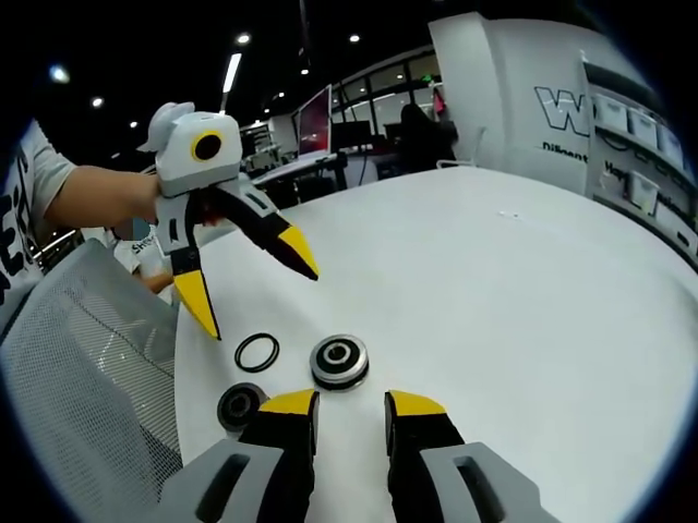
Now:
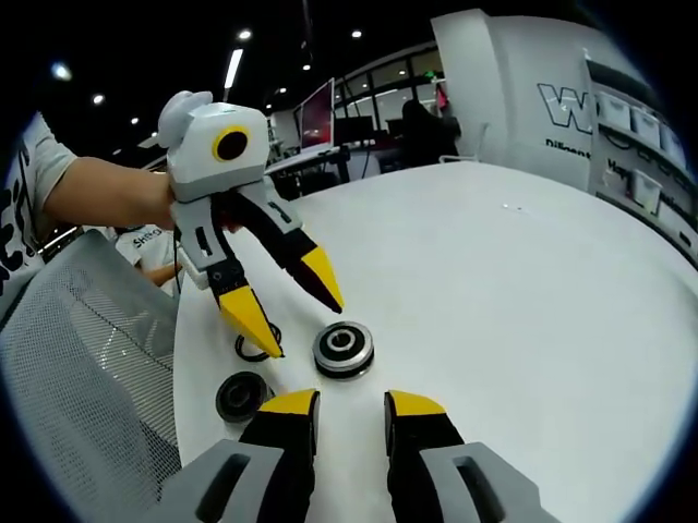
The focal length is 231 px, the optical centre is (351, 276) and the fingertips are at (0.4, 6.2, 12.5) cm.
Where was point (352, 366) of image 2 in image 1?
[348, 378]
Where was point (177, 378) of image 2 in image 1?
[177, 384]
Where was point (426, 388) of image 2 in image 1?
[426, 388]
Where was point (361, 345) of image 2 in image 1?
[356, 358]
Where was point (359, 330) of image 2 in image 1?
[354, 343]
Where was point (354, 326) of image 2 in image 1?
[349, 339]
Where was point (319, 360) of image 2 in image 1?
[316, 373]
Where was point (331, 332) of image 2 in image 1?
[326, 346]
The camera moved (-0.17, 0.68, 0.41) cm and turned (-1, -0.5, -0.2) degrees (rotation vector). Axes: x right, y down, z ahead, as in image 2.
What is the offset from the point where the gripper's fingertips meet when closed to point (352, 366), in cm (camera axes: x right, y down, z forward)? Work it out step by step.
Same point in image 1: (348, 378)
Lens distortion: small
Corrected for the turn = (348, 378) rotated by (1, 0.5, 0.2) degrees = (350, 373)
Shift in y = 373 − 366 = 7 px, too small to triangulate
Estimated depth ≈ 13.8 cm
Right of the camera ≈ 0.1 cm
Down from the camera ≈ 5.7 cm
From the fingertips = (right, down, depth) − fingertips = (0.1, 5.7, 13.8) − (0.4, 6.2, 12.5) = (-0.3, -0.5, 1.3) cm
Would closing now pinch that exact spot? maybe
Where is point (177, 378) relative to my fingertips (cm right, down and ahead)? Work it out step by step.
Same point in image 1: (177, 384)
Lens distortion: too large to triangulate
Estimated depth ≈ 15.5 cm
Right of the camera ≈ -16.4 cm
Down from the camera ≈ 9.6 cm
From the fingertips = (right, down, depth) − fingertips = (-16.4, 9.6, 15.5) − (0.4, 6.2, 12.5) = (-16.8, 3.4, 3.0) cm
Would closing now pinch that exact spot? no
